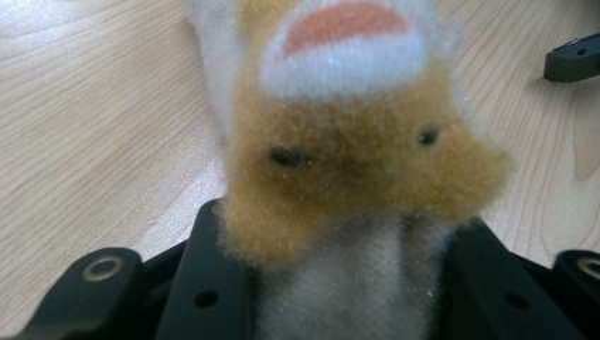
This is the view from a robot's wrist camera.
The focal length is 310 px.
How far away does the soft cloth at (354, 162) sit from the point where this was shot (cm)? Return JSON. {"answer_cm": 5.6}
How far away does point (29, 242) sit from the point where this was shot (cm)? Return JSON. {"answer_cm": 10.4}
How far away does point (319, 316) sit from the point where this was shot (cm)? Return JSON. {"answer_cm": 6.8}
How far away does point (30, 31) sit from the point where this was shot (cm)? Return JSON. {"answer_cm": 13.0}
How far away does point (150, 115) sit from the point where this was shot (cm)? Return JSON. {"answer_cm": 12.5}
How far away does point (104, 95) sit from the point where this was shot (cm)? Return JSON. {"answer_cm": 12.5}
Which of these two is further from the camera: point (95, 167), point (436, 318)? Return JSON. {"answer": "point (95, 167)"}
